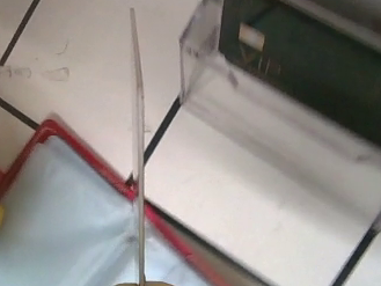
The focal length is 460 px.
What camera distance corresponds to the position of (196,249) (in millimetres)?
211

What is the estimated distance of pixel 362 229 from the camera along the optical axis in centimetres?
19.8

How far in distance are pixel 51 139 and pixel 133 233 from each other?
6.5 cm

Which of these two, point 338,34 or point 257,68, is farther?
point 257,68

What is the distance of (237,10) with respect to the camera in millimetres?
178

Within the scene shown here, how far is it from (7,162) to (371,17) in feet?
0.602

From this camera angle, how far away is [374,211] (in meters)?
0.198

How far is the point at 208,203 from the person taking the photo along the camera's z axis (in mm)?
212

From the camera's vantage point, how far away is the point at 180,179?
0.709 ft

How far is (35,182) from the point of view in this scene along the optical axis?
0.231 metres

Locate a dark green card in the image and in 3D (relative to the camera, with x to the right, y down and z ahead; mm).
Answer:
(329, 82), at (52, -23, 180)

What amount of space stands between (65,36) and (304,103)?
0.125 m

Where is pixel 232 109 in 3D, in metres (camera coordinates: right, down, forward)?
(0.018, -0.015, 0.213)

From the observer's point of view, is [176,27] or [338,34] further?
[176,27]

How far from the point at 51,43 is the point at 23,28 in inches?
0.81

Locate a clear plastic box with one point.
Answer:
(207, 60)

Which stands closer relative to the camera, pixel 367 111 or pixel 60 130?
pixel 367 111

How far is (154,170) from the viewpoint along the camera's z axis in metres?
0.219

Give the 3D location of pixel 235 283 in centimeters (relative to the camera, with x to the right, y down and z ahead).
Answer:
(1.9, 6.2, 20.7)
